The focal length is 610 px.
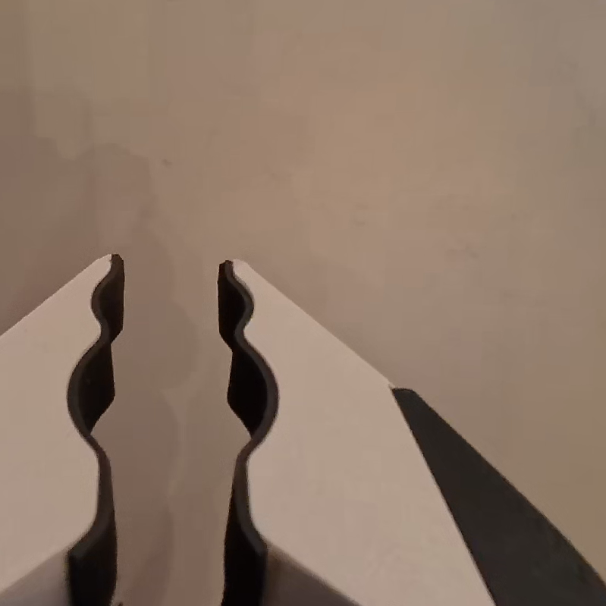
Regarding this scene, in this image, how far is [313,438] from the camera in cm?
8.6

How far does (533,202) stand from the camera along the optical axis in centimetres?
28.0

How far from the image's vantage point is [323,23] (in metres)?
0.302

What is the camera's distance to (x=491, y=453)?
0.235 meters

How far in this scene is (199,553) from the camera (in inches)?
7.97

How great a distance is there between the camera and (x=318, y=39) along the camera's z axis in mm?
298

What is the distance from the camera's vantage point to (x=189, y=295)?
0.238m

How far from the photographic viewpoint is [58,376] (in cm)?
8.9
